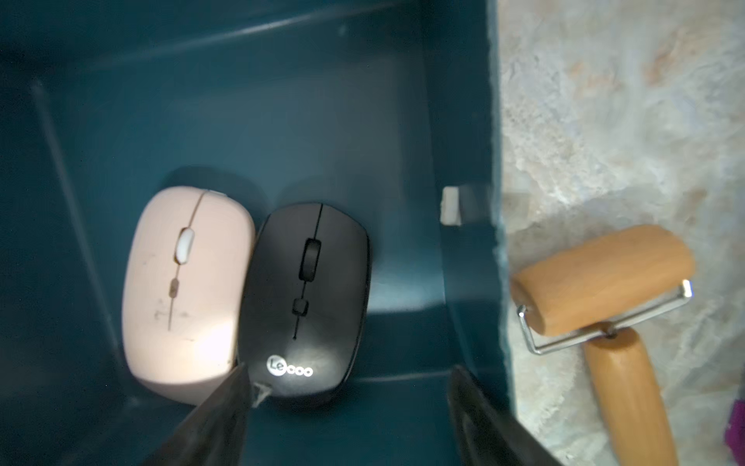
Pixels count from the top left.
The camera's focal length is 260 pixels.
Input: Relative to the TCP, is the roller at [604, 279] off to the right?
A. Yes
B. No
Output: A
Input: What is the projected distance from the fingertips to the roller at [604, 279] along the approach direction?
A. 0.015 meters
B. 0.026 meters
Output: B
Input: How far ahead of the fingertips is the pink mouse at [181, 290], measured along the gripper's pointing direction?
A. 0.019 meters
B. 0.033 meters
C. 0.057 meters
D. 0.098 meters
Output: B
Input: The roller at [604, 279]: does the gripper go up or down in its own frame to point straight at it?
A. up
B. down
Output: A
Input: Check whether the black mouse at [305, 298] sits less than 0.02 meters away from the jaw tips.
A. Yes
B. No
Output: B
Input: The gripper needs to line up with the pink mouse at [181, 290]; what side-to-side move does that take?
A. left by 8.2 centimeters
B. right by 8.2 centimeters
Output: A
